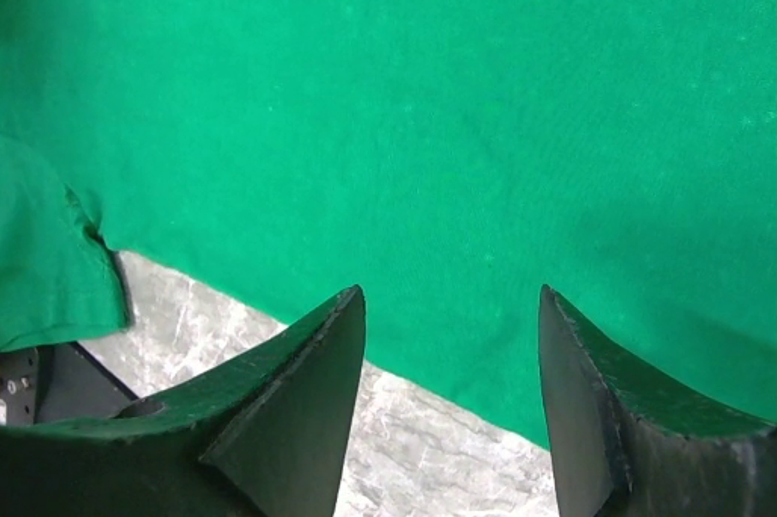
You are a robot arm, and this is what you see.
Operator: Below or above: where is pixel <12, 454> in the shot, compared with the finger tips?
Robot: below
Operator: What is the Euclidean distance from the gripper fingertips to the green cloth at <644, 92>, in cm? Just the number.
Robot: 9.0
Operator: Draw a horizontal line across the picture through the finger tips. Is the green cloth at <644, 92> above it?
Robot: yes
